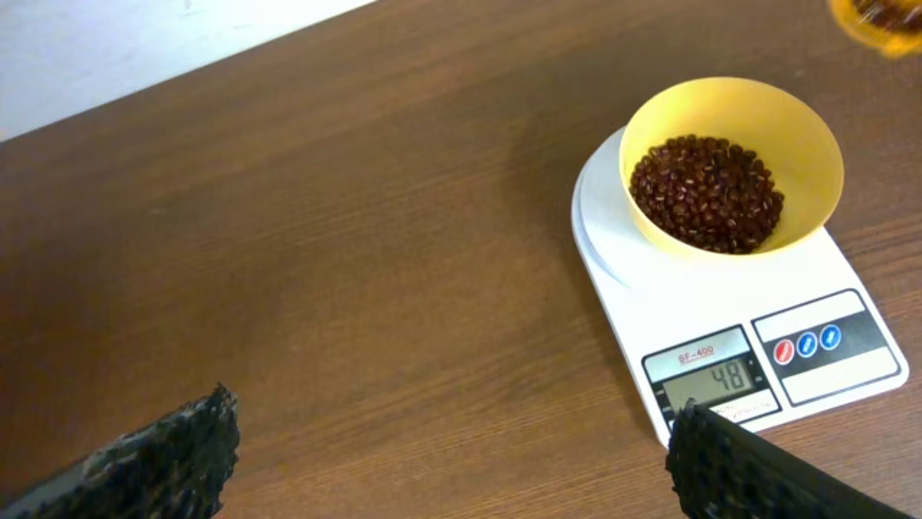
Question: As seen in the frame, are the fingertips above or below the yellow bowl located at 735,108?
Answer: In the frame, the fingertips are below the yellow bowl located at 735,108.

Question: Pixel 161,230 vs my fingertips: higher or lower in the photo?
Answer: Pixel 161,230 is higher in the photo.

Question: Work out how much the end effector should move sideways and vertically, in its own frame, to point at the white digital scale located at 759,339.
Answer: It's 189 millimetres right and 101 millimetres down.

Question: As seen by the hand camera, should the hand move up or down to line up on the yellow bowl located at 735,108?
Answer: Up, in the image.

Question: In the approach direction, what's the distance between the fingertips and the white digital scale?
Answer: Still 171 millimetres.

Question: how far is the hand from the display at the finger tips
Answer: roughly 256 millimetres

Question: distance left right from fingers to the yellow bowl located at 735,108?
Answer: 176 millimetres right or so.

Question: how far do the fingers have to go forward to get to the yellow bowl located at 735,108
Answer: Still 240 millimetres.

